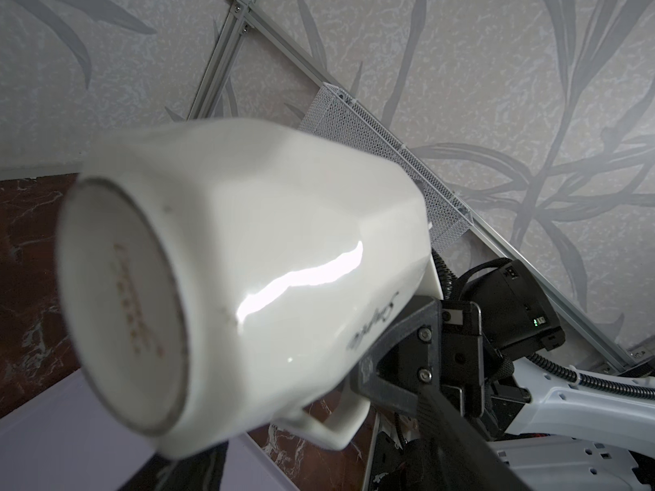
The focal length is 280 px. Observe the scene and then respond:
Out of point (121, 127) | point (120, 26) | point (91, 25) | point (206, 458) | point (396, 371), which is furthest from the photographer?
point (121, 127)

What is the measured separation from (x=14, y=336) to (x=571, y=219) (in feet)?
2.780

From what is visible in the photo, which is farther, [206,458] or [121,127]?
[121,127]

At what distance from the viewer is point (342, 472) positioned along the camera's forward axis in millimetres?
441

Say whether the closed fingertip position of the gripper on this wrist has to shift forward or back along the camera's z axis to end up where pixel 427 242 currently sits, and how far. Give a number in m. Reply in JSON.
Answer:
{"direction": "forward", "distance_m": 0.019}

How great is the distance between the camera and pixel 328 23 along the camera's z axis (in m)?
0.547

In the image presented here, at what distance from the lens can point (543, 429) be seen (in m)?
0.271

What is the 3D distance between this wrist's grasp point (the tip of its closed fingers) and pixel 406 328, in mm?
75

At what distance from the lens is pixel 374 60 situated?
0.542 meters

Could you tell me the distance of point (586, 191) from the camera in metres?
0.499

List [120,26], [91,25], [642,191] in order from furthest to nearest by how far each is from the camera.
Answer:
[642,191]
[120,26]
[91,25]

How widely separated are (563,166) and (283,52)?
1.874 feet

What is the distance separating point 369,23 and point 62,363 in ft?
2.249

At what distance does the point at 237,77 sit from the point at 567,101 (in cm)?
65.2

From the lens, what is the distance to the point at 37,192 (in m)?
0.425

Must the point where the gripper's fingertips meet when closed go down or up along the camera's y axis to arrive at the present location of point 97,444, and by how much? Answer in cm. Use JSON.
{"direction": "down", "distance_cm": 14.8}

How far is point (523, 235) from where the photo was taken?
0.552m

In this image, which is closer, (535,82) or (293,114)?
(535,82)

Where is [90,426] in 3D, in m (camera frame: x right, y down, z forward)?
(-0.257, 0.184, 0.297)

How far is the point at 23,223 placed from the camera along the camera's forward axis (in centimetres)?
38.5

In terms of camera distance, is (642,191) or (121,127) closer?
(642,191)

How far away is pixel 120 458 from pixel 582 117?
79.6cm

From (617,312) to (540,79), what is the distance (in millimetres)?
438

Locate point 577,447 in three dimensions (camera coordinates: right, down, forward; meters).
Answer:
(0.292, 0.221, 0.326)

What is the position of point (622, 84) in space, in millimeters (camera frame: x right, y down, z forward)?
(469, -239, 442)

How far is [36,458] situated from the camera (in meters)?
0.261

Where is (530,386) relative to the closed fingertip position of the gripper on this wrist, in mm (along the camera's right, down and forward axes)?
(196, 75, 172)
